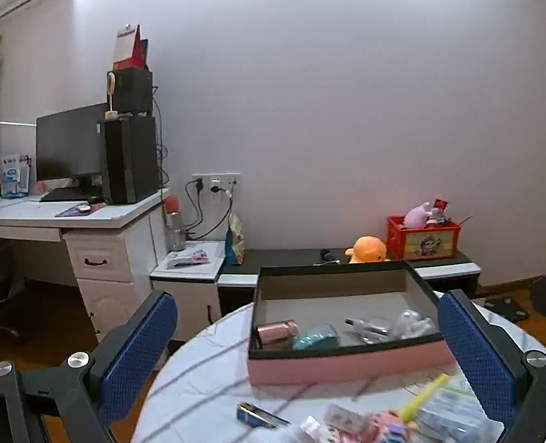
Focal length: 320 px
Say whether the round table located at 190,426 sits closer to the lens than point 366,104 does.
yes

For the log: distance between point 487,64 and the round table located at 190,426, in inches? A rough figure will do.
I get 76 in.

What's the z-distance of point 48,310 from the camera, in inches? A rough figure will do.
Approximately 65 in.

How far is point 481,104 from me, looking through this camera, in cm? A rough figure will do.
Looks like 134 cm.

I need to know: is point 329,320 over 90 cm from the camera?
no

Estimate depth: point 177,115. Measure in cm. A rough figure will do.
It's about 146 cm away.

